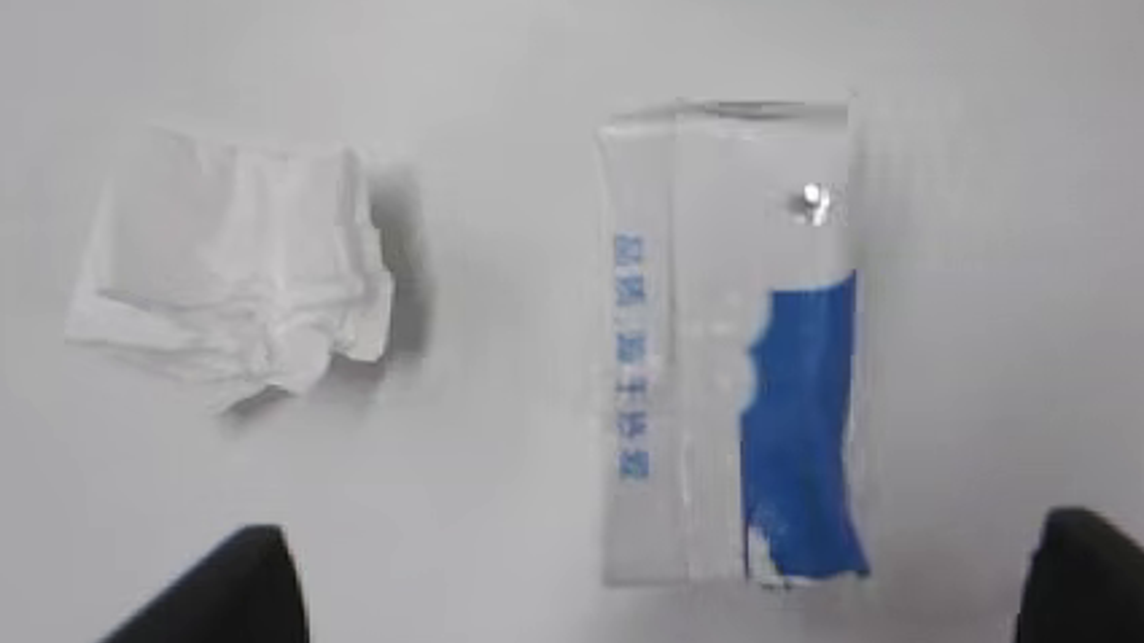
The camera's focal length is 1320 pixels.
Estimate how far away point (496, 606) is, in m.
0.275
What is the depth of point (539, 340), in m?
0.269
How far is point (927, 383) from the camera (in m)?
0.267
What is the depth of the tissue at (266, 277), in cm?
22.9
